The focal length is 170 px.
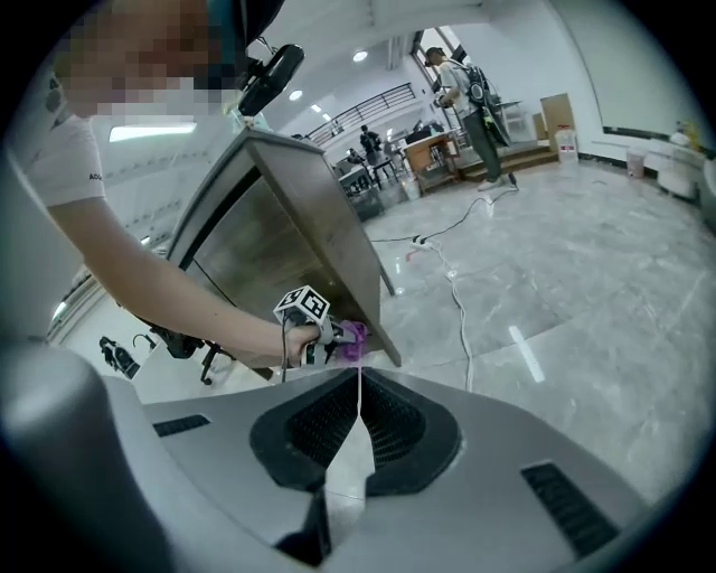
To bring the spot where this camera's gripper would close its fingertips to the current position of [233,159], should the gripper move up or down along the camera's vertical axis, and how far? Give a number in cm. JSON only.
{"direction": "up", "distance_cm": 28.9}

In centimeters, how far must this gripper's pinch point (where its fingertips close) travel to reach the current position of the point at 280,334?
21.8

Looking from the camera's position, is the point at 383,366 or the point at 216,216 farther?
the point at 383,366

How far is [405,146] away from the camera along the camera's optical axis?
2039 millimetres

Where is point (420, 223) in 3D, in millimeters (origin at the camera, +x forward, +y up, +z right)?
(1512, 594, 589)

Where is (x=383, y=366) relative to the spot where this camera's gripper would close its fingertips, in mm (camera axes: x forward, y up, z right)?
(495, -254, 101)

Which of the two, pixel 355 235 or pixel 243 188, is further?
pixel 355 235

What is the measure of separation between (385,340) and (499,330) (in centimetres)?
39.3

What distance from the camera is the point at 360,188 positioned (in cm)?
259.2

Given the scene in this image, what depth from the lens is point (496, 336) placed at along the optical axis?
45.6 centimetres

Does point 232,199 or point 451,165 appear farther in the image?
point 451,165

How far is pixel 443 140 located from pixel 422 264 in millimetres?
2147

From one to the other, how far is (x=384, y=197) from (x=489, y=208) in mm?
1869

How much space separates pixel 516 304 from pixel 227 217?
2.992ft

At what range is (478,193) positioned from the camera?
4.757 ft

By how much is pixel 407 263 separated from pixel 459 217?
0.678 m

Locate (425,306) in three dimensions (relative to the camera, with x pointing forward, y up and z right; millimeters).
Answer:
(720, -92, 299)

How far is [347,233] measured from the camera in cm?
51.6

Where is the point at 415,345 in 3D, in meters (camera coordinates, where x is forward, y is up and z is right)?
(0.595, -0.223, 0.213)

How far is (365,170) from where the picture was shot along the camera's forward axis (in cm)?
218.7

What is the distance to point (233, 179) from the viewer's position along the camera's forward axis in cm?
25.2

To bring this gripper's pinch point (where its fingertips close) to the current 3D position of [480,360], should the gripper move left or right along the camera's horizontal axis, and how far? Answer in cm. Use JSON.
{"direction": "right", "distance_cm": 38.3}

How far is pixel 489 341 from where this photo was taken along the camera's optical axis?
457 millimetres

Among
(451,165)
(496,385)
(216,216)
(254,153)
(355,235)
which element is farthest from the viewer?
(451,165)

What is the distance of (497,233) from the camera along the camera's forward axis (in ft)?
2.750

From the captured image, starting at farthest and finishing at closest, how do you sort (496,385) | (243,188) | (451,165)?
(451,165), (496,385), (243,188)

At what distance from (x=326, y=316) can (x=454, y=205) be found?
1.765m
